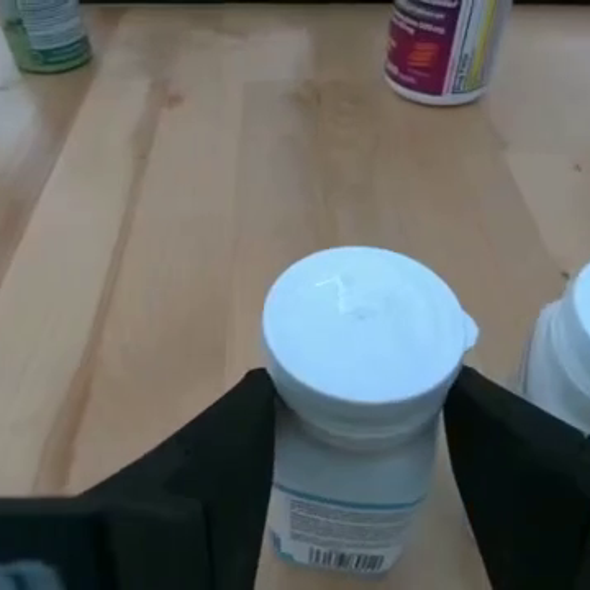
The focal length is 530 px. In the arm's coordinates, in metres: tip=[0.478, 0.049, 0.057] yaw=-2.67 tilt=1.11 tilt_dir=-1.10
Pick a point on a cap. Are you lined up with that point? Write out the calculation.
Cap: pixel (364, 328)
Spot straight below the gripper: (356, 389)
Offset right in the image ≈ 0.001 m
Offset up in the image ≈ 0.004 m
Image right, in the arm's axes = (cos(yaw), sin(yaw)) = (cos(-2.67), sin(-2.67)) = (-0.891, -0.454)
Image up, in the arm's axes = (-sin(yaw), cos(yaw)) = (0.454, -0.891)
Move = offset right × image right + offset up × image up = 0.001 × (-0.891, -0.454) + 0.004 × (0.454, -0.891) = (0.001, -0.004) m
Goal = tip + move = (0.478, 0.049) + (0.001, -0.004) = (0.479, 0.045) m
Distance to move = √(0.001² + (-0.004)²) = 0.004 m
Lined up (within 0.02 m)? 0.004 < 0.02, so yes
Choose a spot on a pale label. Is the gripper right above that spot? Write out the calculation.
Pale label: pixel (346, 525)
Spot straight below the gripper: (356, 389)
Offset right in the image ≈ -0.002 m
Offset up in the image ≈ -0.018 m
Image right, in the arm's axes = (cos(yaw), sin(yaw)) = (cos(-2.67), sin(-2.67)) = (-0.891, -0.454)
Image up, in the arm's axes = (-sin(yaw), cos(yaw)) = (0.454, -0.891)
Move = offset right × image right + offset up × image up = -0.002 × (-0.891, -0.454) + (-0.018) × (0.454, -0.891) = (-0.006, 0.017) m
Goal = tip + move = (0.478, 0.049) + (-0.006, 0.017) = (0.472, 0.066) m
Distance to move = √((-0.006)² + 0.017²) = 0.018 m
Lined up (within 0.02 m)? 0.018 < 0.02, so yes
